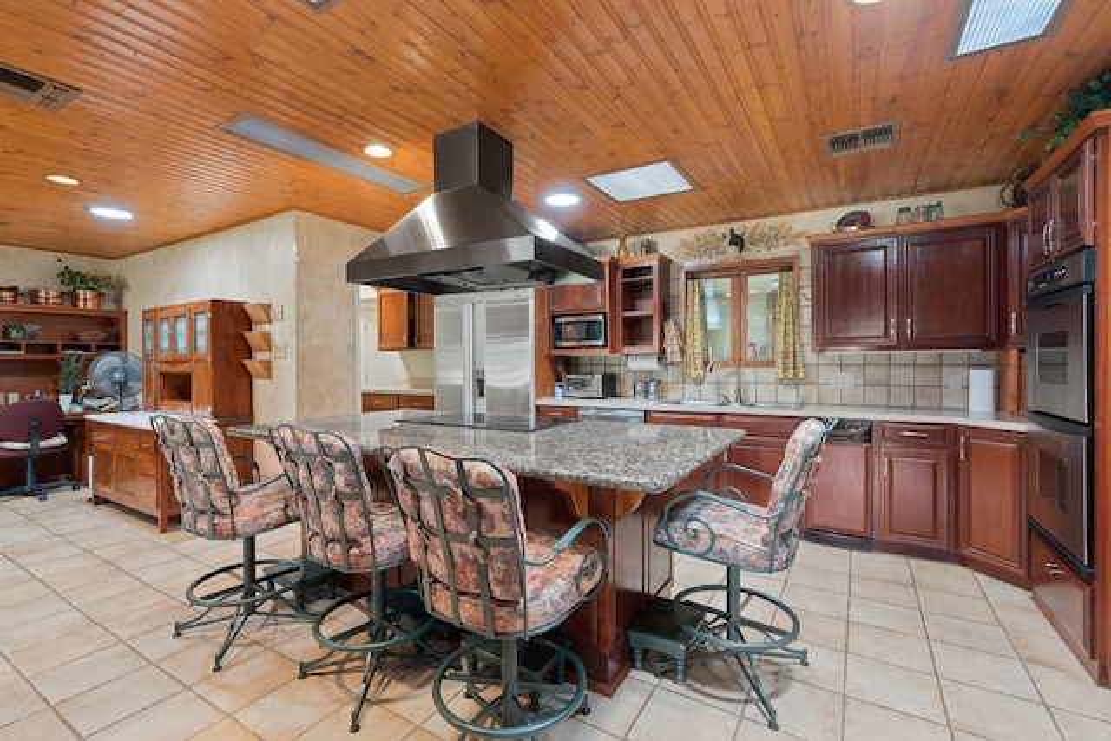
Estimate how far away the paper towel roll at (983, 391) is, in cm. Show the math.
Edges: (982, 367), (981, 414)
Real size ≈ 31.5 cm
Size in pixels = √((982 - 981)² + (414 - 367)²) = 47 px
Focal length ≈ 530 px
Depth = focal length · real size / size in pixels = 530 · 31.5 / 47 = 355.2 cm
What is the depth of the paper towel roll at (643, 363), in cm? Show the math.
Edges: (625, 362), (661, 363)
Real size ≈ 33.2 cm
Size in pixels = √((661 - 625)² + (363 - 362)²) = 36 px
Depth = focal length · real size / size in pixels = 530 · 33.2 / 36 = 488.8 cm
